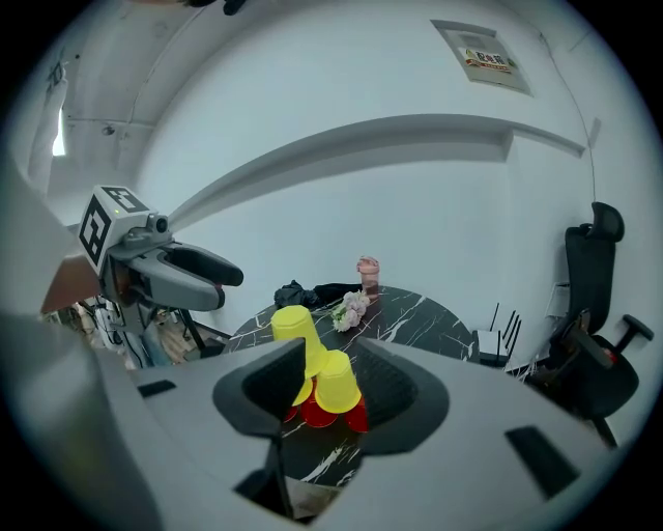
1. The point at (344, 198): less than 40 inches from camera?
yes
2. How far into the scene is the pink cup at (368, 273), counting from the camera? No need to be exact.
25 inches
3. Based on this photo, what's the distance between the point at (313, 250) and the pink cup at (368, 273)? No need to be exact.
15 inches
